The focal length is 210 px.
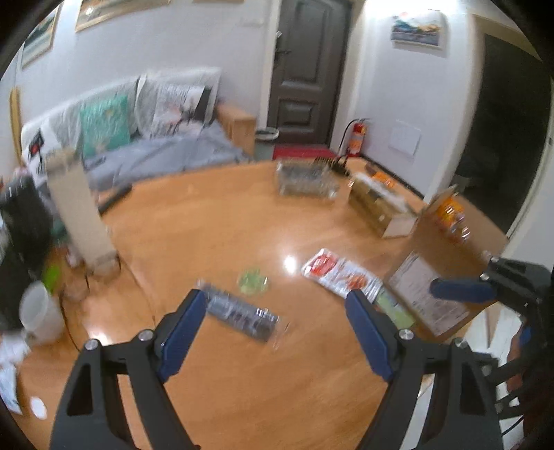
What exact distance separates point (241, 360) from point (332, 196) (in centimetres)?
44.3

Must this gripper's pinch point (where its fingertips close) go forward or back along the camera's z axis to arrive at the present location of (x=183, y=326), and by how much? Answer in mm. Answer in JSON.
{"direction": "back", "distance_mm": 48}

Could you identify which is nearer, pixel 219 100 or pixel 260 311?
pixel 260 311

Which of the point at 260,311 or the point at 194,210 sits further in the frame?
the point at 194,210

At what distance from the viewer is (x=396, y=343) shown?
6.6 centimetres

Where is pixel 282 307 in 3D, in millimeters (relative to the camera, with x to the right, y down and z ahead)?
(9, 103, 286)

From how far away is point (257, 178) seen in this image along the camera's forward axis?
567mm

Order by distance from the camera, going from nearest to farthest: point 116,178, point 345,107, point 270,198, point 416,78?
point 270,198, point 116,178, point 416,78, point 345,107

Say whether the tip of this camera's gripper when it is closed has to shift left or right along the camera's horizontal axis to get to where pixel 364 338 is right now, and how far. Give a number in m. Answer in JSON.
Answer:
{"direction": "right", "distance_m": 0.041}

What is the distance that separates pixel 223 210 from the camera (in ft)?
1.45

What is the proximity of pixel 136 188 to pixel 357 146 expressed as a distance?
2.13m

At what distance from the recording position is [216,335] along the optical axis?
24.2 cm

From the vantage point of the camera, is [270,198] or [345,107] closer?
[270,198]

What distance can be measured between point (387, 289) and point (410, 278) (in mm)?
52

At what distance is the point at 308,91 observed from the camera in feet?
6.04

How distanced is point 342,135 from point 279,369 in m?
2.42

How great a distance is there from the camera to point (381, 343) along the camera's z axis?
0.07 metres

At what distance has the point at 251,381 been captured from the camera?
0.20 m

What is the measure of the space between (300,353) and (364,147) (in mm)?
2335

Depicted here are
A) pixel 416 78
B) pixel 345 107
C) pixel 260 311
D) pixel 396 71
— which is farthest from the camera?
pixel 345 107

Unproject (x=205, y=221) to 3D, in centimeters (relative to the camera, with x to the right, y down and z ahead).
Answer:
(-14.2, -2.5, 40.8)

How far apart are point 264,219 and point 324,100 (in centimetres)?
218.4

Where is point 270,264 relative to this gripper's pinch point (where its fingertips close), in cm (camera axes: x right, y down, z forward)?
(-1.0, 1.5, 21.4)

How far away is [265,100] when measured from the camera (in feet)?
5.16

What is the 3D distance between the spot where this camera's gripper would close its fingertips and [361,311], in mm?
56

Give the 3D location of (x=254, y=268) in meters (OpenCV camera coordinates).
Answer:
(-0.035, 0.055, 0.334)

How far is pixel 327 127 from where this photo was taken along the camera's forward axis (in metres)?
2.23
